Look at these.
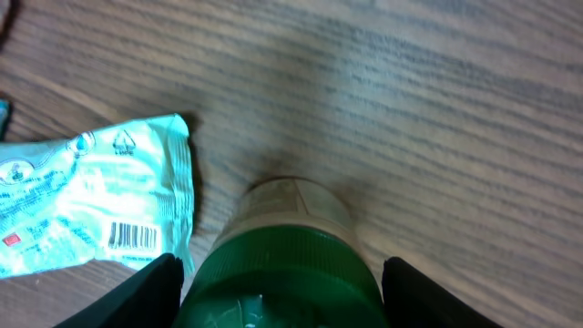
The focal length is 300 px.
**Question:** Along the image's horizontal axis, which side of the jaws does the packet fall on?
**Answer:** left

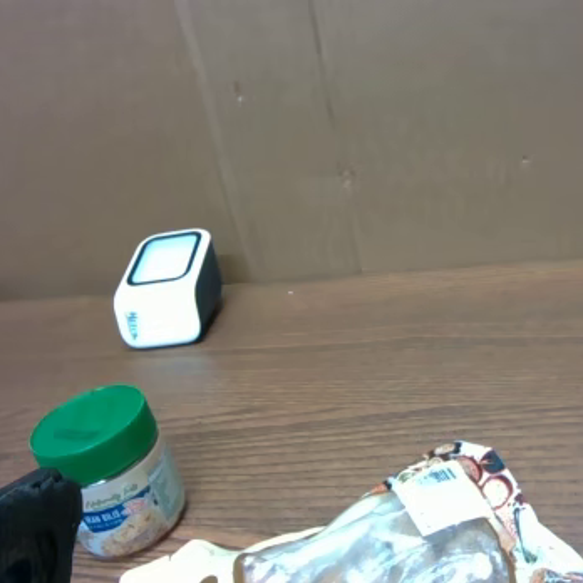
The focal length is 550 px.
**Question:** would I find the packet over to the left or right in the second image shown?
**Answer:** right

